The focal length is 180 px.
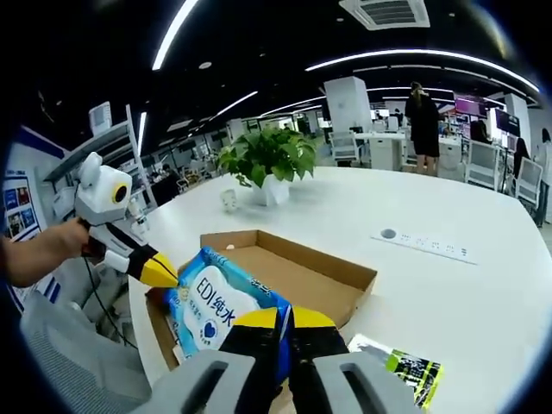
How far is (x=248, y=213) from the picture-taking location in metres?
0.710

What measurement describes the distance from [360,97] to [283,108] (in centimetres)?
270.2

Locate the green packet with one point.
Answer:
(401, 366)

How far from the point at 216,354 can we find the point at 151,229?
1086 mm

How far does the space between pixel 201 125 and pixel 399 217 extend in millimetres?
6984

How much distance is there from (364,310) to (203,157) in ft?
22.043

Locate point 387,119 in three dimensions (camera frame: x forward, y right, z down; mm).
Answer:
(4041, 3039, -2987)

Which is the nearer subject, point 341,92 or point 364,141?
point 364,141

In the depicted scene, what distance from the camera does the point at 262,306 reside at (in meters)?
0.132

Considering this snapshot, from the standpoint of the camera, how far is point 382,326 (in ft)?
0.708

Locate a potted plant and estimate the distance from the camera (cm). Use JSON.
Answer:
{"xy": [267, 159], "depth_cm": 59.1}

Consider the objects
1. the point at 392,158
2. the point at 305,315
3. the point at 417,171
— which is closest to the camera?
the point at 305,315

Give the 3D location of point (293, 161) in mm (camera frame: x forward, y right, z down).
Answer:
(612, 37, -211)

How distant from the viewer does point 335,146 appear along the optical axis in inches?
119.25

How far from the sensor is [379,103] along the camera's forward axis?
4.769m

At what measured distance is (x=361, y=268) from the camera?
27.4 centimetres

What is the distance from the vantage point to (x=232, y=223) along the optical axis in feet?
2.154

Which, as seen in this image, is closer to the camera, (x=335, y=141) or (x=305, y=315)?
(x=305, y=315)

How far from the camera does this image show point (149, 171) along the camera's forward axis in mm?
4757
